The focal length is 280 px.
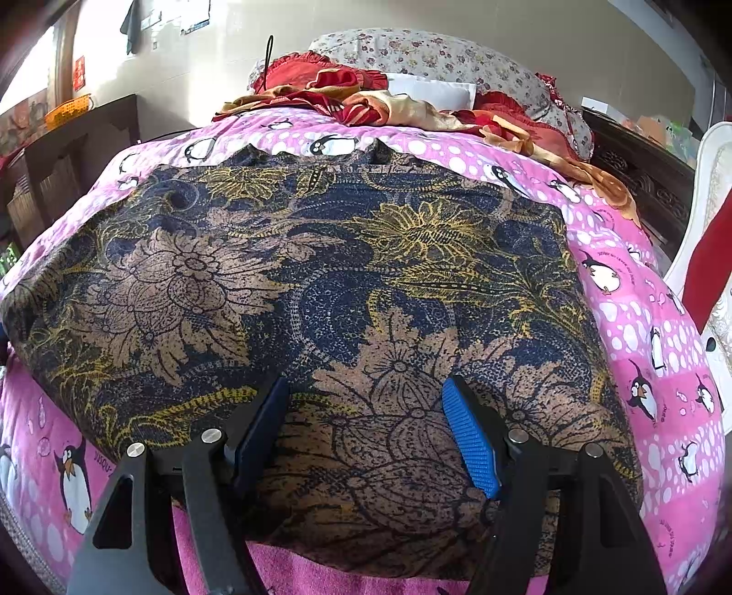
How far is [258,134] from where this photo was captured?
27.4 centimetres

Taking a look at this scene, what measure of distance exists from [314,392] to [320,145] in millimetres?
256

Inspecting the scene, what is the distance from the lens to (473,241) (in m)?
0.179

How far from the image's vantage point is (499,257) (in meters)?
0.170

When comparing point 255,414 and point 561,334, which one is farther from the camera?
point 561,334

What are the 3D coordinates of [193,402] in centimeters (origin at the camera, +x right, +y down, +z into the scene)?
(-7.7, 4.2, 10.1)

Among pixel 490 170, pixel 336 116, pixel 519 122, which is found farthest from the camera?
pixel 519 122

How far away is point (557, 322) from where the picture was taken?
0.412 ft

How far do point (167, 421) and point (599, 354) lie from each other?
218 millimetres

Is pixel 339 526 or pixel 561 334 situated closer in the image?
pixel 339 526

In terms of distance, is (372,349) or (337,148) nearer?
(372,349)

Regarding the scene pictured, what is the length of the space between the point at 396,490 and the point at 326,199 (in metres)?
0.198

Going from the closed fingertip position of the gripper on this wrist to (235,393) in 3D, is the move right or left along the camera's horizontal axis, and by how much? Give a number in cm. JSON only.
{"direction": "left", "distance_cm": 5.8}

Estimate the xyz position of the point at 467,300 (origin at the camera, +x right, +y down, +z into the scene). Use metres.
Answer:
(0.053, -0.003, 0.143)

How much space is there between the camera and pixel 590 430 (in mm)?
90

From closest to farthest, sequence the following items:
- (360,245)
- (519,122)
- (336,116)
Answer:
(360,245), (336,116), (519,122)

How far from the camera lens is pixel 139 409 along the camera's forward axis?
9.1 centimetres

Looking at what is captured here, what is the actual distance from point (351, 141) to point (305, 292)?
0.681 ft

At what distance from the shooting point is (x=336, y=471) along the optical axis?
9.4 cm

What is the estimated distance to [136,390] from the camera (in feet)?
0.314

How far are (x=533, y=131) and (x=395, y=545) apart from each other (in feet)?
3.276

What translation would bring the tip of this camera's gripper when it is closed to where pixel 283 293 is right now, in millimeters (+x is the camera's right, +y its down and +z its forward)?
(-44, -43, 12)

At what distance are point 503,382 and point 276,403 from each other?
0.314ft

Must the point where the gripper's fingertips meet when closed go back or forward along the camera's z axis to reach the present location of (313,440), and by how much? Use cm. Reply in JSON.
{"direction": "back", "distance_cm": 2.7}

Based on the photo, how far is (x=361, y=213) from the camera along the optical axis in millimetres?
199

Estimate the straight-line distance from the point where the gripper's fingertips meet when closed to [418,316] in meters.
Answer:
0.040

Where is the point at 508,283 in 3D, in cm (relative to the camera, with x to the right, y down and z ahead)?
(8.3, -1.4, 15.1)
